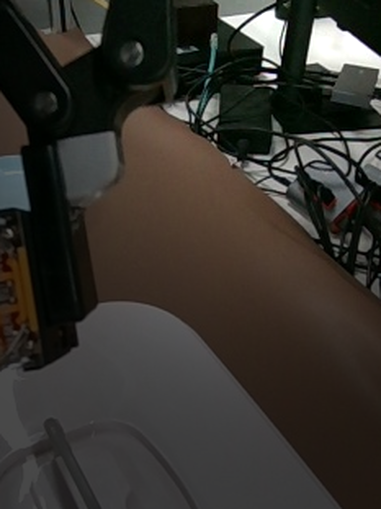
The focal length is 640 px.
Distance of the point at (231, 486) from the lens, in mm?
332
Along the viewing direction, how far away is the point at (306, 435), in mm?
549
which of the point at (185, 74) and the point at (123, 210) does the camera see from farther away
point at (185, 74)
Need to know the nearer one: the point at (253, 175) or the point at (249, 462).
point at (249, 462)
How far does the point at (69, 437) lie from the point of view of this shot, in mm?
353
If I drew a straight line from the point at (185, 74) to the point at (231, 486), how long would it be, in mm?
918
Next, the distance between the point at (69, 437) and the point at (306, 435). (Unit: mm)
268
